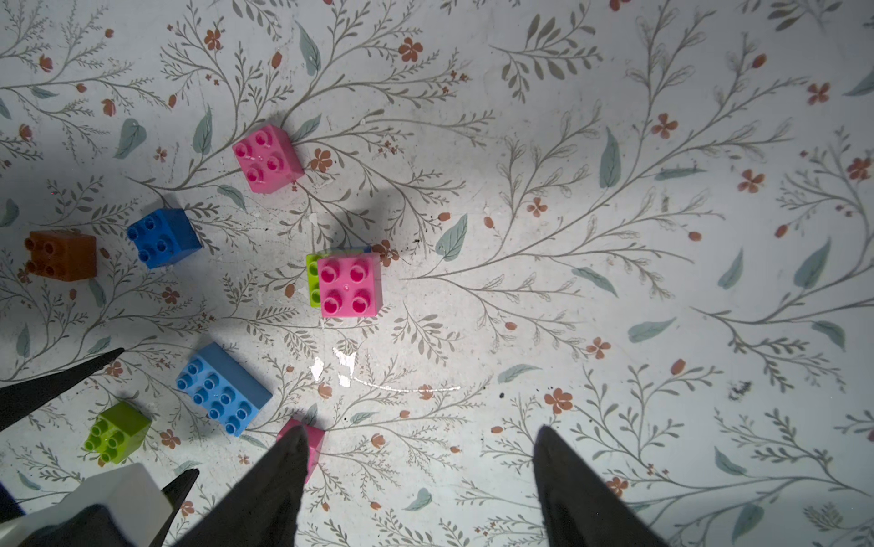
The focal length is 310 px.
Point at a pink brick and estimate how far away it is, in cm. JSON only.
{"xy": [320, 434], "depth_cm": 25.0}
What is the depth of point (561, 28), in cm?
19.0
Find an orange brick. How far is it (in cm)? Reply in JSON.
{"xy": [62, 251], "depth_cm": 22.9}
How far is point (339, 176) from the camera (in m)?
0.219
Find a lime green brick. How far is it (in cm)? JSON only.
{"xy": [119, 430], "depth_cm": 25.1}
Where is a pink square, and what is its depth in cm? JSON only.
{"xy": [265, 154], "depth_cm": 20.3}
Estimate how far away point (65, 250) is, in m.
0.230
